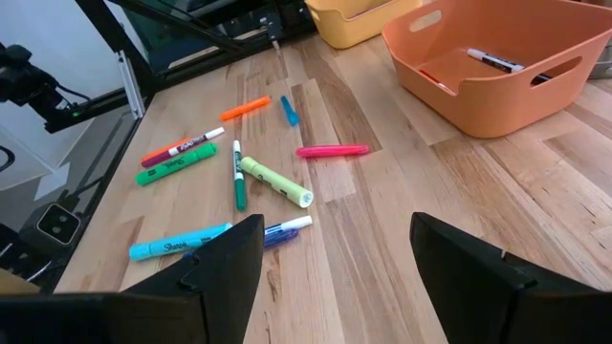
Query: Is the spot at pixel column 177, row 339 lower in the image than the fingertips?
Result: yes
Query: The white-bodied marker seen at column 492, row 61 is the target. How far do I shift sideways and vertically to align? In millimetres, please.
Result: right by 218 mm; up by 50 mm
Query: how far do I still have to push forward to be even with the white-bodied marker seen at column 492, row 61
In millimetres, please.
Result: roughly 319 mm
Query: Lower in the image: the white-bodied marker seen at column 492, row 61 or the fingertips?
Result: the fingertips
